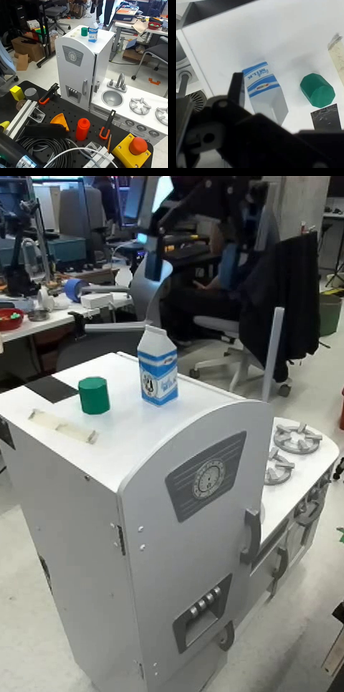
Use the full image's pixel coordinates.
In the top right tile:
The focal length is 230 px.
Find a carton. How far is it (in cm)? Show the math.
Location: (266, 93)
Opposite edges: (250, 101), (281, 89)
Apparent size = √((281 - 250)² + (101 - 89)²) = 33 px
Real size ≈ 4.0 cm
Distance from the camera = focal length × real size / apparent size = 230 × 4.0 / 33 = 27.9 cm
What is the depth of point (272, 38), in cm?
33.4
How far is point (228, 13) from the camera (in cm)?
30.8
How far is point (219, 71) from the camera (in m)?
0.332
